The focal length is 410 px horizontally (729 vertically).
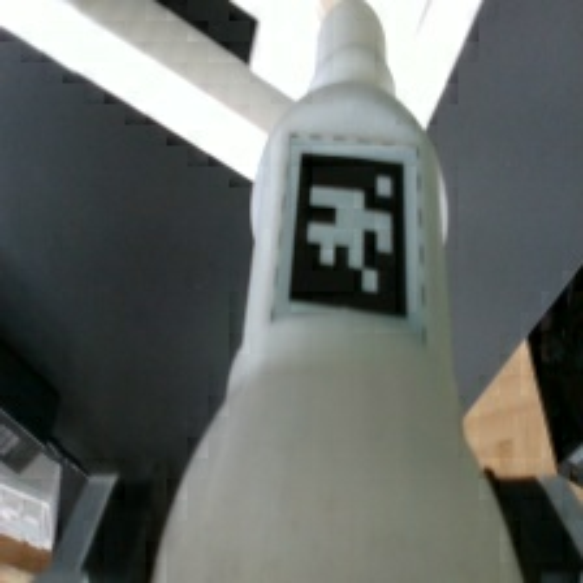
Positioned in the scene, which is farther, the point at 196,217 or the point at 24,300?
the point at 24,300

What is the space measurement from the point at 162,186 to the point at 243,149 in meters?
0.079

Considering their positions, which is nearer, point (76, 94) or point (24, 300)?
point (76, 94)

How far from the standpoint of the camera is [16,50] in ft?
0.783

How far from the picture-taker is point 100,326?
337 millimetres

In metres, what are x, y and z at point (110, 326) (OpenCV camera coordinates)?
(-0.151, 0.018, 0.337)

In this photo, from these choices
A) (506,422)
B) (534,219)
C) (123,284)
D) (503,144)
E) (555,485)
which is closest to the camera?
(555,485)

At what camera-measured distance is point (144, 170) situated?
269mm

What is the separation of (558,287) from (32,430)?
0.421 m

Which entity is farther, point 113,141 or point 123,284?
point 123,284

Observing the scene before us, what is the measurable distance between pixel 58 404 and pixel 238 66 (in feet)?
0.884

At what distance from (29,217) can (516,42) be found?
0.318 m

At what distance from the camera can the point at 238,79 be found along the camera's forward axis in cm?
22.8

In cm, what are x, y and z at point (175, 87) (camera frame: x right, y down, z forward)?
(-6.1, -5.7, 21.0)

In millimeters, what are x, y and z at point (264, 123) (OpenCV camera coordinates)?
(-17, -49, 221)

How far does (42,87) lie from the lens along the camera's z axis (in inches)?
9.76

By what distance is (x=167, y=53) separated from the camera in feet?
0.694

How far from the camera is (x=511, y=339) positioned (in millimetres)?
319

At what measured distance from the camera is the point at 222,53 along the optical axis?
0.756 ft

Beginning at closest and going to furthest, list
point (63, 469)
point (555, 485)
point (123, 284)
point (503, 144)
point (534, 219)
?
point (555, 485)
point (503, 144)
point (534, 219)
point (123, 284)
point (63, 469)

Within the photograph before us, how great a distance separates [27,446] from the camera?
0.365 metres

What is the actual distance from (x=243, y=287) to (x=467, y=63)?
0.172m

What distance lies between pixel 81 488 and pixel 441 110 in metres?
0.421
